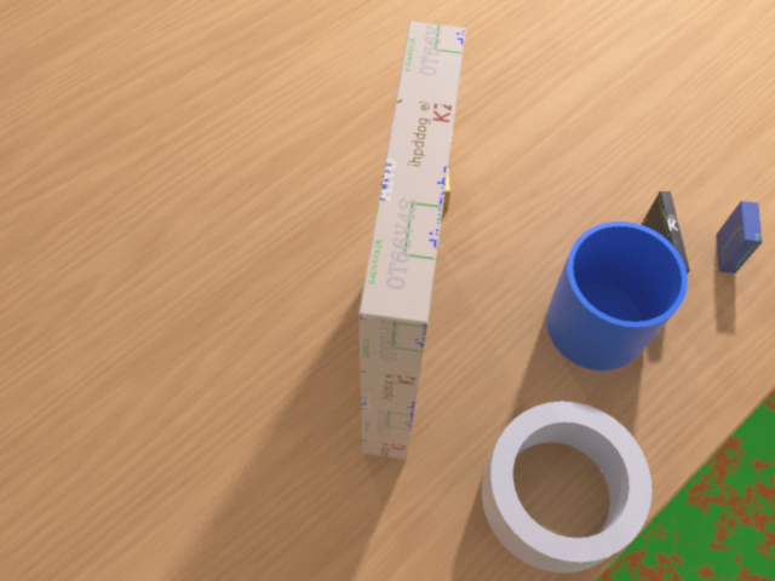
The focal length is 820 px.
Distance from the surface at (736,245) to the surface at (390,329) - 364 millimetres
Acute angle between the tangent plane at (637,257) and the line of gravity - 1°
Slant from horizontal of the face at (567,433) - 90°
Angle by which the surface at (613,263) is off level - 88°
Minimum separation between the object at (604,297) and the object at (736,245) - 74 millimetres
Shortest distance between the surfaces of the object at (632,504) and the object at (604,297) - 46 millimetres
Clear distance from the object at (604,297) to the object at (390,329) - 91 millimetres
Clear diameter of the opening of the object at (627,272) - 74 millimetres
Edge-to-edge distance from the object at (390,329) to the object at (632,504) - 56 millimetres
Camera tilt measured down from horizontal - 63°
